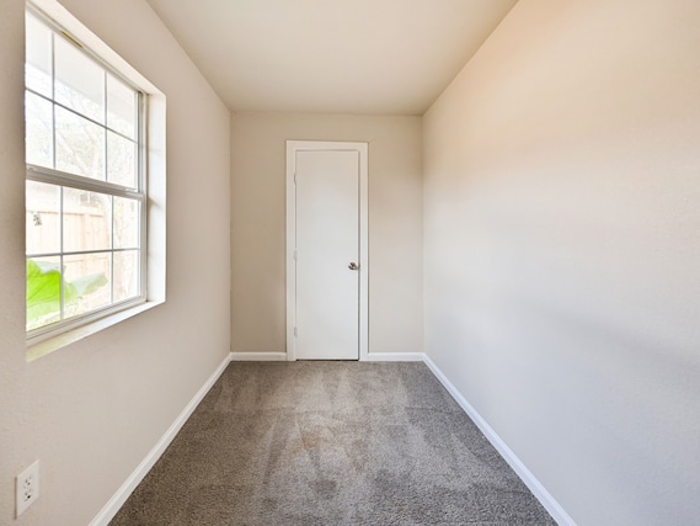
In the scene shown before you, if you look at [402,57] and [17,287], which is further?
[402,57]

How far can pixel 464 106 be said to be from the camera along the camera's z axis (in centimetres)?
240

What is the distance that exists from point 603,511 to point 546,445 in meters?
0.32

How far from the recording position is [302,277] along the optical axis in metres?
3.35

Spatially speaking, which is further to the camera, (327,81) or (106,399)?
(327,81)

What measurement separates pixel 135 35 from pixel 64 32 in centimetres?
40

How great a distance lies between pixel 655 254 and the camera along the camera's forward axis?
1029 mm

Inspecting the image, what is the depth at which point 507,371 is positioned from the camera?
1.86 m

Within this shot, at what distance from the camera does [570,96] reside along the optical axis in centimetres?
137

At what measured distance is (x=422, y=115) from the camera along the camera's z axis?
333cm

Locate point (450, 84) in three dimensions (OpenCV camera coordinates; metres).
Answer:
(0.80, -1.43, 2.66)

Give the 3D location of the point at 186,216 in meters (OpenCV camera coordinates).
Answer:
(-1.09, -0.31, 2.21)

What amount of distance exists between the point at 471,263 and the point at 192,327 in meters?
2.00

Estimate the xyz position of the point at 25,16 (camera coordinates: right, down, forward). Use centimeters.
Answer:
(-102, -77, 104)

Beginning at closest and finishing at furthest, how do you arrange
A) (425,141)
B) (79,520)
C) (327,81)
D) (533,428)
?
(79,520), (533,428), (327,81), (425,141)

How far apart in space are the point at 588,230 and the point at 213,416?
240 centimetres

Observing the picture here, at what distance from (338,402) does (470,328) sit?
1.12 metres

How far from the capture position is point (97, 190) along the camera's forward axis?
58.0 inches

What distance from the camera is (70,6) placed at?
3.97 ft

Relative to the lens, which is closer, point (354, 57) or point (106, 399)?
point (106, 399)

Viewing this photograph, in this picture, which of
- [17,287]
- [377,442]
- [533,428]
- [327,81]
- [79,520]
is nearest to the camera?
[17,287]

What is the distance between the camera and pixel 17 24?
1002mm

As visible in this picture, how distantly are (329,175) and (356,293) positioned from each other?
4.00ft
